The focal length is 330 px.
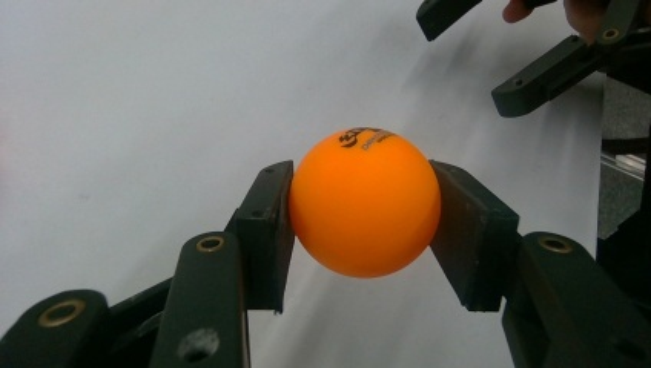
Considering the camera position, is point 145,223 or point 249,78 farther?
point 249,78

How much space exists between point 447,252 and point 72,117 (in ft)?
0.68

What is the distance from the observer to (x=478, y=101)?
228mm

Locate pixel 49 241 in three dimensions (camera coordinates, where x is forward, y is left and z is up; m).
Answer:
(0.151, 0.126, -0.026)

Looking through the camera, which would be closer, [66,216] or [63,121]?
[66,216]

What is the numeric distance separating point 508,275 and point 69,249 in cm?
17.5

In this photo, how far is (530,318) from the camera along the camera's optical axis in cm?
6.8

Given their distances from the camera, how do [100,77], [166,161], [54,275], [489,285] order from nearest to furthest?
[489,285] < [54,275] < [166,161] < [100,77]

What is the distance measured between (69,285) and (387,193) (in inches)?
5.82

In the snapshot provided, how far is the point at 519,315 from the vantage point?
0.230ft

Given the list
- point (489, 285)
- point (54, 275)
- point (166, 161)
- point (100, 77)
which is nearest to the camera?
point (489, 285)

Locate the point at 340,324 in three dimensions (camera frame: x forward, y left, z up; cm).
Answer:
(14.7, -0.6, -6.2)

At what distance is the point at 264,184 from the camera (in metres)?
0.09

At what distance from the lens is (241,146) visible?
0.19 metres

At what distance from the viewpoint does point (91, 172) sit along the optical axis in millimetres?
171

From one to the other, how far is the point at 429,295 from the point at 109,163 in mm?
176

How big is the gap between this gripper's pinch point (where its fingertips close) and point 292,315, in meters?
0.07

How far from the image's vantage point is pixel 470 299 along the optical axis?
0.257 feet

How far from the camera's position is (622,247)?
9.28 inches

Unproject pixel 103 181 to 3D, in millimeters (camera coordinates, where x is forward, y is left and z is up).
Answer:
(169, 113, 1)

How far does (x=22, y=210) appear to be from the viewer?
0.515 feet

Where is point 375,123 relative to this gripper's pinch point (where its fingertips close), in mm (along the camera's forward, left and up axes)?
(97, -21, 40)

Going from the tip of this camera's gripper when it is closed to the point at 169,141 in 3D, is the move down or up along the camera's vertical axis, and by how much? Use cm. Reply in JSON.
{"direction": "up", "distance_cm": 2.6}

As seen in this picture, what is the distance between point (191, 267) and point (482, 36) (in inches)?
11.29

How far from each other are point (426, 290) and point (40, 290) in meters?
0.17

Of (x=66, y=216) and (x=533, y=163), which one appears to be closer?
(x=66, y=216)

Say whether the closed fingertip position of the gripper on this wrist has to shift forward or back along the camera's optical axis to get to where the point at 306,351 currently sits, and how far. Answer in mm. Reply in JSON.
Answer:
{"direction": "forward", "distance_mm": 28}
